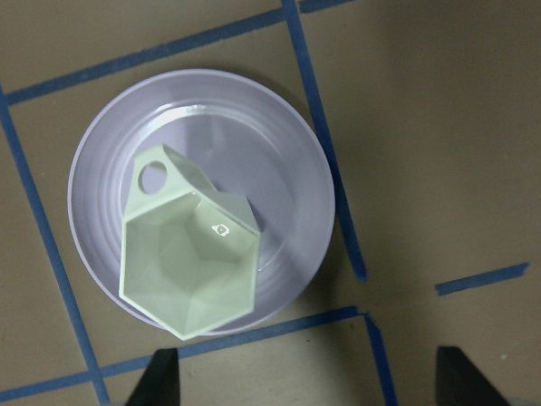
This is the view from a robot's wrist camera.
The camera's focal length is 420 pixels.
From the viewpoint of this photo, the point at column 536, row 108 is 31.1 cm away.
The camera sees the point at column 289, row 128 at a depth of 31.3 cm.
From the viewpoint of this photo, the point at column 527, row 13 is 30.2 cm away.
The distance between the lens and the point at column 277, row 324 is 34.8 cm.
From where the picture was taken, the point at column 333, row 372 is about 35.0 cm away.
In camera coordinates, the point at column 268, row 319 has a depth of 34.7 cm.
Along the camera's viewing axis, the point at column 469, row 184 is 32.2 cm out.
